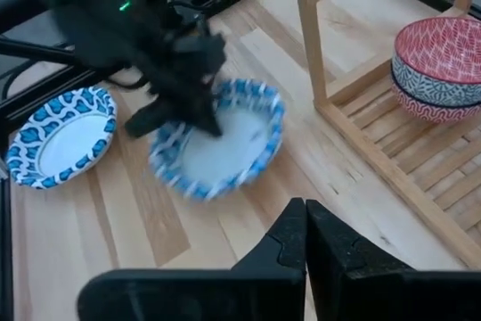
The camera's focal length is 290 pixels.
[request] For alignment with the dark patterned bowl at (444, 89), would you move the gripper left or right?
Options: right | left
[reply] right
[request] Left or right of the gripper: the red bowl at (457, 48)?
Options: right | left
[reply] right
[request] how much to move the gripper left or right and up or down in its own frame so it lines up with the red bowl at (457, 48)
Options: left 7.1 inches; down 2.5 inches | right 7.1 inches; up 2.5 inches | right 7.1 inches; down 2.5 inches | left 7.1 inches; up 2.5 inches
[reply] right 7.1 inches; up 2.5 inches
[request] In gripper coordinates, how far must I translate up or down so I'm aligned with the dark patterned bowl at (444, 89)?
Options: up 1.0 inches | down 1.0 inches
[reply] up 1.0 inches
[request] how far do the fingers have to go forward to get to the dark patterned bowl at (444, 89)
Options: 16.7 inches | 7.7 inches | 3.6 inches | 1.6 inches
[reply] 7.7 inches
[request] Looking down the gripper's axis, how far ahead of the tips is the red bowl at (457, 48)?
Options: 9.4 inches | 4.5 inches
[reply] 9.4 inches
